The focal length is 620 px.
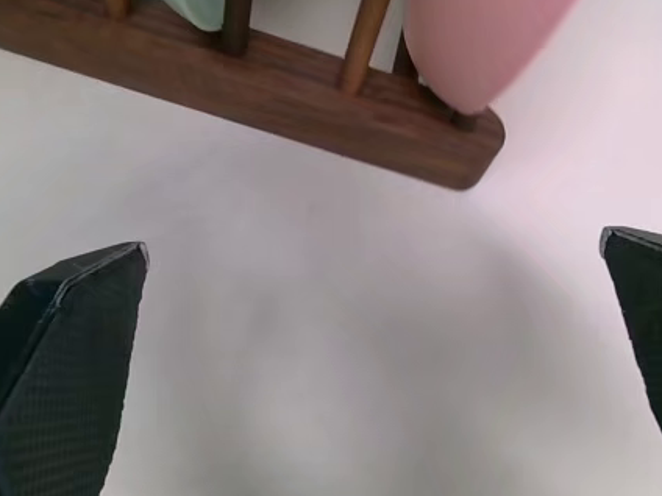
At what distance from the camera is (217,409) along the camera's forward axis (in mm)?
145

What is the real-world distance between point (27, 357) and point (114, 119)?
0.452 feet

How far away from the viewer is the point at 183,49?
0.598ft

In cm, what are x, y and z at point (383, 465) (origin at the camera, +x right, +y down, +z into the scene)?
(1.2, 5.2, 14.9)

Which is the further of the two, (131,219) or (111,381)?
(131,219)

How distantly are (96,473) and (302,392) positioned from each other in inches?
3.11

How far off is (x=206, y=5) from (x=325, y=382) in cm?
10.9

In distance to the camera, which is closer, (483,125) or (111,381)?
(111,381)

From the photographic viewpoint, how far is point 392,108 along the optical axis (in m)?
0.187

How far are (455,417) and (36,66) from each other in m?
0.164

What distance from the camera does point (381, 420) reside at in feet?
0.506

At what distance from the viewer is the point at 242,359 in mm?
153

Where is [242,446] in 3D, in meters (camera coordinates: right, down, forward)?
(-0.020, 0.046, 0.143)

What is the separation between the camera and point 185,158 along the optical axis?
184mm

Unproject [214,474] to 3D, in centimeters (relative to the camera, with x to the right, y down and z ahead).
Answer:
(-2.6, 5.0, 13.8)

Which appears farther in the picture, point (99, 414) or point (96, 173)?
point (96, 173)

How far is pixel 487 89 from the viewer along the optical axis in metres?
0.161

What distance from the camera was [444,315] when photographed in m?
0.172

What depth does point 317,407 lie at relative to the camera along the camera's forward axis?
15.2 cm

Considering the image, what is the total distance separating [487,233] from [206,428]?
0.101m

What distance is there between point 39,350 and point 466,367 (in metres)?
0.121
